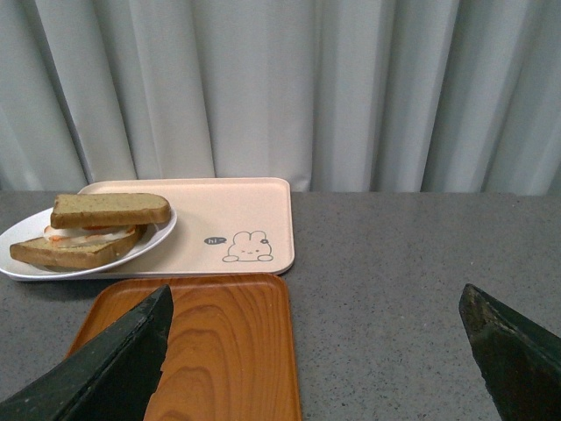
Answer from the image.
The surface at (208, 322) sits 38 centimetres from the camera.
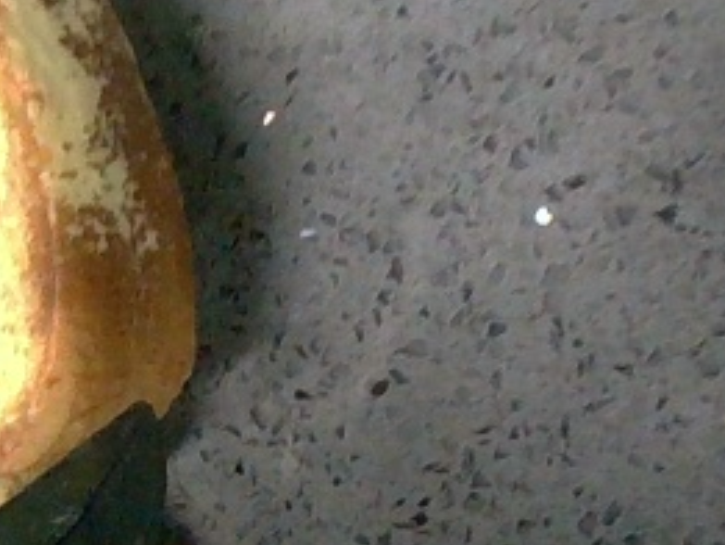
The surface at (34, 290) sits 12 centimetres from the camera.
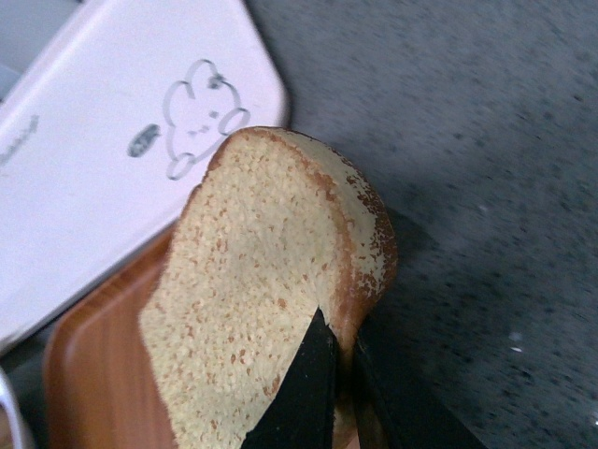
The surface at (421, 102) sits 16 centimetres from the camera.
